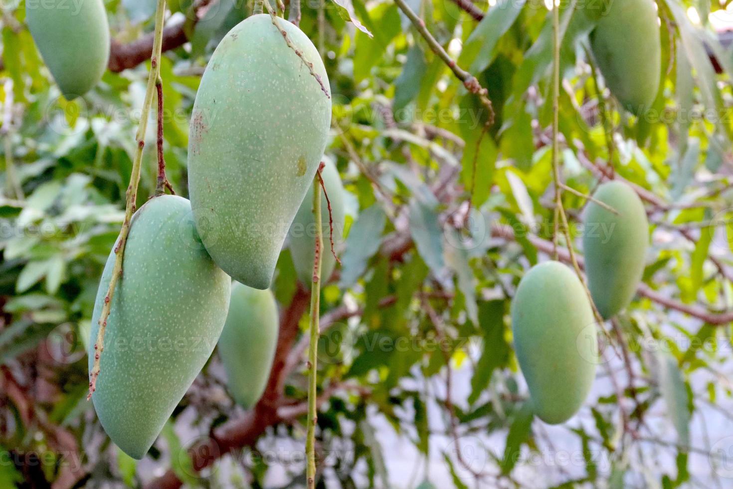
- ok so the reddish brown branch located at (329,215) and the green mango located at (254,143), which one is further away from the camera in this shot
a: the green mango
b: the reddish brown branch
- b
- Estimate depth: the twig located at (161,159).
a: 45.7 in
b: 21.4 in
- b
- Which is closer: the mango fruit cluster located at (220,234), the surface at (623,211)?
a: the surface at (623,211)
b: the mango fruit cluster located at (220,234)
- b
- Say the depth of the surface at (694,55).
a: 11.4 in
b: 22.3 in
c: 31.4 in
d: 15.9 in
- c
